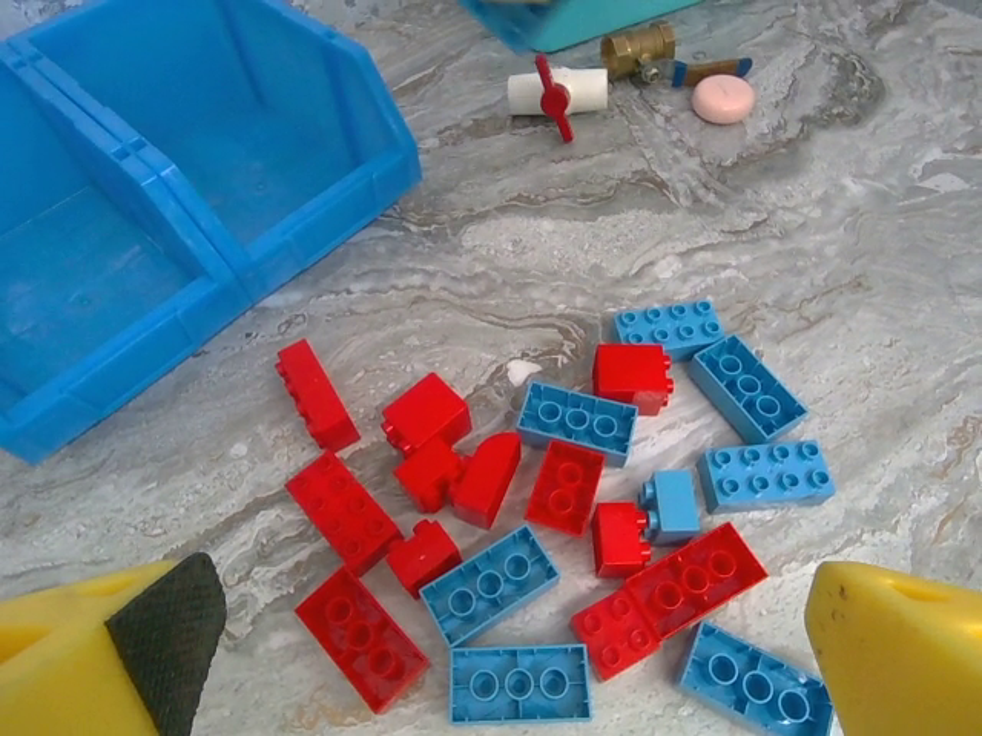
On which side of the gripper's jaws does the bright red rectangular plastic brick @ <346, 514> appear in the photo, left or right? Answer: Left.
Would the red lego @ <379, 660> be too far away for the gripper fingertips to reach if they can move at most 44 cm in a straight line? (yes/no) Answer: No.
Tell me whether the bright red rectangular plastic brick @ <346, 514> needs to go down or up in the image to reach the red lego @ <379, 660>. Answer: Down.
